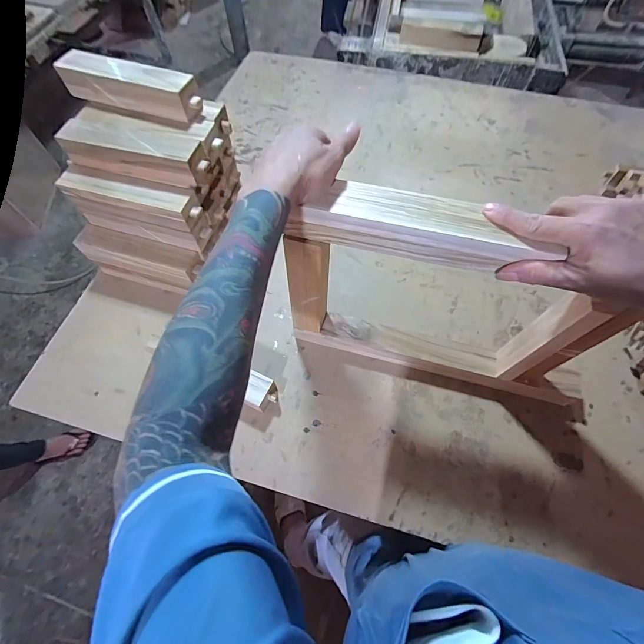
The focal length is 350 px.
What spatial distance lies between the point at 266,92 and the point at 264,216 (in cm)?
84.3

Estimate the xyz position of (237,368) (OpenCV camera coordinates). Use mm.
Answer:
(-60, 33, 246)

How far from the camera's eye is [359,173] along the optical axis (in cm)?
79.6

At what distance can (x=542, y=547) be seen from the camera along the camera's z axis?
0.480 metres

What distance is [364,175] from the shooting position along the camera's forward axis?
79.7cm

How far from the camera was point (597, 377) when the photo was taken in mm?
587

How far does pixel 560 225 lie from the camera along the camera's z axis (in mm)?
289

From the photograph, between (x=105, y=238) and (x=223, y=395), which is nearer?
(x=223, y=395)

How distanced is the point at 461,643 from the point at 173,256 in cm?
58.4

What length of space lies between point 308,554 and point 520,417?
0.603 meters

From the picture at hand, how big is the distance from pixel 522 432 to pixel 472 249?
14.45 inches

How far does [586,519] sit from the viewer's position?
1.601ft

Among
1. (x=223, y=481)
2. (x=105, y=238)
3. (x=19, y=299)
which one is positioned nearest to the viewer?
(x=223, y=481)

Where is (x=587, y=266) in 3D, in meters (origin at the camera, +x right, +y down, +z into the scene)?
(0.215, -0.045, 0.283)

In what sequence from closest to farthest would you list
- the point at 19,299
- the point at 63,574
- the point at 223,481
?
1. the point at 223,481
2. the point at 63,574
3. the point at 19,299

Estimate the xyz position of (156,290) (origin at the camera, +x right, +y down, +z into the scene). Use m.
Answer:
(-0.311, -0.059, 0.657)

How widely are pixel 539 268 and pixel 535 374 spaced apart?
0.936 feet

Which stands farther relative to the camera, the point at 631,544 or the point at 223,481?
the point at 631,544

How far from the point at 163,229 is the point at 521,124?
888 millimetres

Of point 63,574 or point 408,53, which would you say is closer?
point 408,53

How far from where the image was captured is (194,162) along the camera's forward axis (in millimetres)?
503

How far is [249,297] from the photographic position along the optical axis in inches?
10.27

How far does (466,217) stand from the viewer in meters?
0.328
